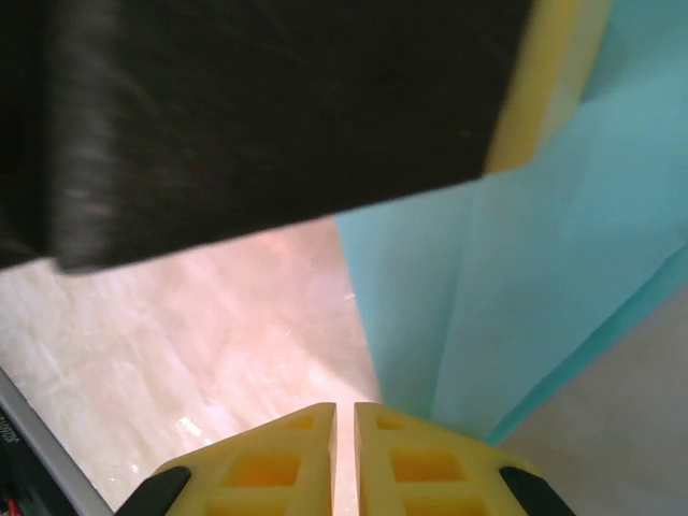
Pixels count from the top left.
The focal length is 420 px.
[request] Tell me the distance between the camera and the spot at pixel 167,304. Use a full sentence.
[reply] From the lens, the spot at pixel 167,304 is about 0.147 metres away.
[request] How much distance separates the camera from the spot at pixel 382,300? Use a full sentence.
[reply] The spot at pixel 382,300 appears at a camera distance of 0.096 metres.
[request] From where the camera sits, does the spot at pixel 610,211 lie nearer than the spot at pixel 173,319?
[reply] yep
